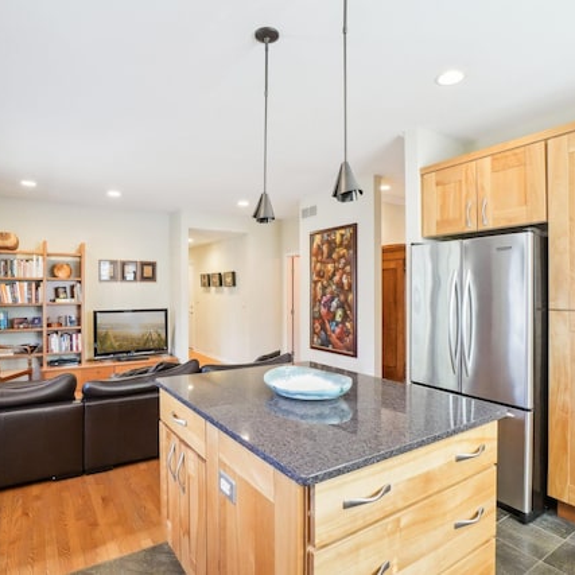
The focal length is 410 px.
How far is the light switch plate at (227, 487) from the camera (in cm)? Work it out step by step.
Edges: (219, 471), (233, 503)
Physical size ≈ 12.4 cm
Size in the image = sqrt((233 - 219)^2 + (503 - 471)^2) = 35 px
Distance from the camera = focal length * physical size / size in the image = 410 * 12.4 / 35 = 145.3 cm
